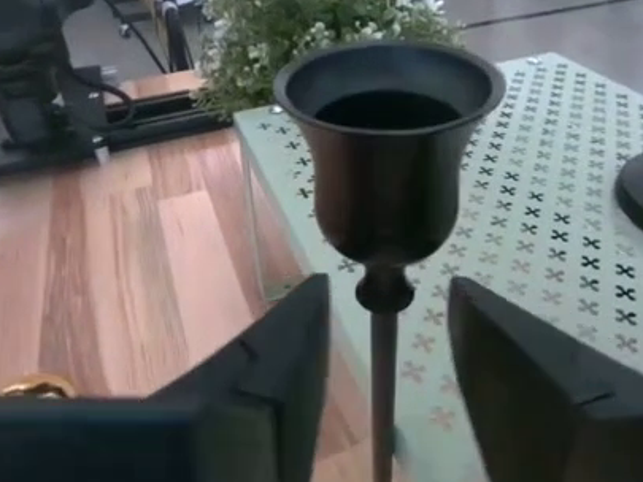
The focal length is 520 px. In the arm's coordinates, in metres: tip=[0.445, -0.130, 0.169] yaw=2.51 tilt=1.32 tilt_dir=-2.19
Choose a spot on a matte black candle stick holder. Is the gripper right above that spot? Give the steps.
Matte black candle stick holder: pixel (389, 102)
Going straight down, the gripper lands at: (391, 296)
Offset right in the picture ~ -0.001 m
Offset up in the picture ~ 0.003 m
Picture right, in the arm's axes = (cos(yaw), sin(yaw)) = (cos(2.51), sin(2.51)) = (-0.807, 0.590)
Picture up, in the arm's axes = (-sin(yaw), cos(yaw)) = (-0.590, -0.807)
Move = offset right * picture right + offset up * picture up = -0.001 * (-0.807, 0.590) + 0.003 * (-0.590, -0.807) = (-0.001, -0.003) m
New position = tip + move = (0.445, -0.130) + (-0.001, -0.003) = (0.444, -0.133) m
Distance to move = sqrt((-0.001)**2 + (-0.003)**2) = 0.003 m
Lined up (within 0.02 m)? 0.003 < 0.02, so yes
